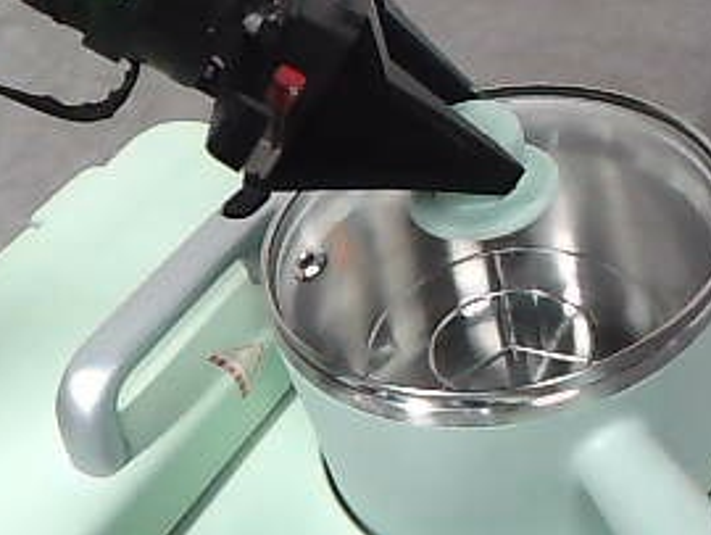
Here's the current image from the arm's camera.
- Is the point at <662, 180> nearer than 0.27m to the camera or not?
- No.
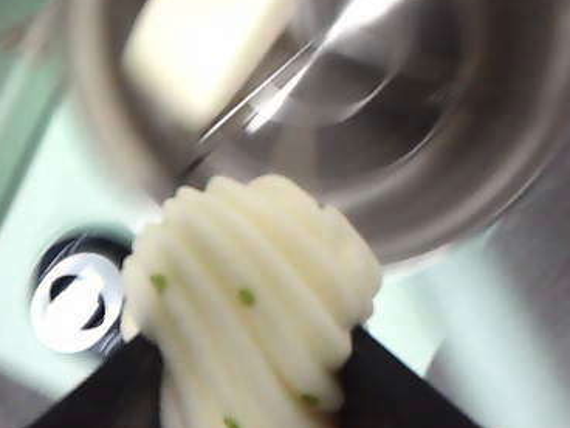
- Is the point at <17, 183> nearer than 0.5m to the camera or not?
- Yes.
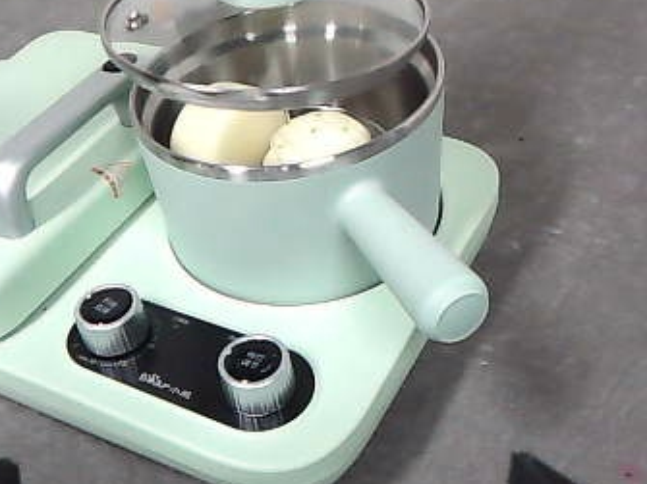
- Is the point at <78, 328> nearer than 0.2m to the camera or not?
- No.
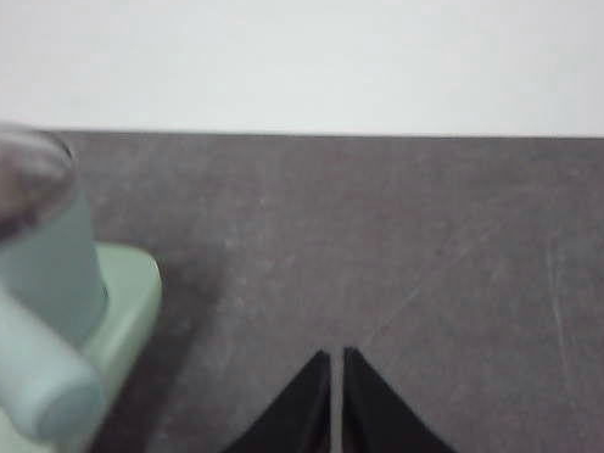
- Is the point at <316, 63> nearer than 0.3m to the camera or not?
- No.
